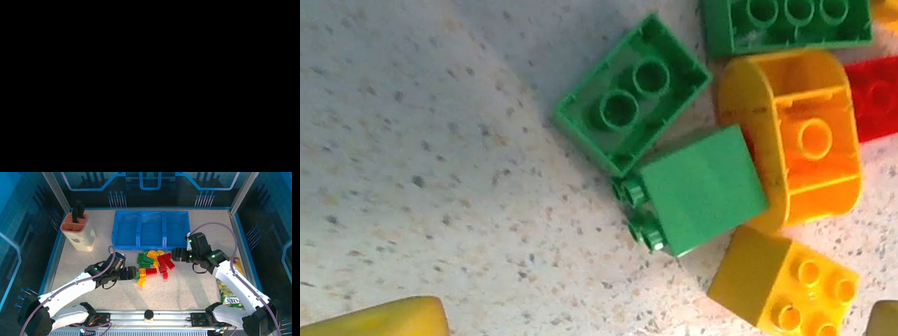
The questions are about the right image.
The span of the small yellow brick at (783, 287) along its longest direction is 1.9 inches.
The estimated width of the small yellow brick at (783, 287) is 1.2 inches.
Measured from the camera, the small yellow brick at (783, 287) is 6.5 inches away.
